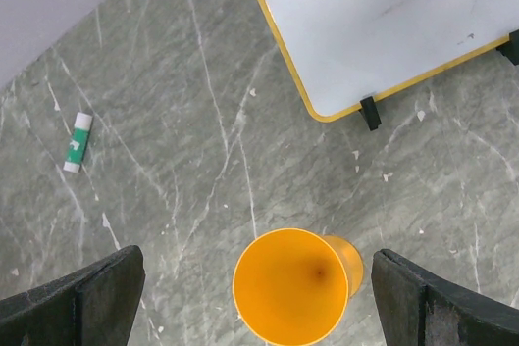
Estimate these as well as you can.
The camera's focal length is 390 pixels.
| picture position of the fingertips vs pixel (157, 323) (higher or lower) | higher |
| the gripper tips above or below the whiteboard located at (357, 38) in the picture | below |
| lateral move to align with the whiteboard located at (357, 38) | right 84 mm |
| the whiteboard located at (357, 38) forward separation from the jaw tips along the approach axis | 278 mm |
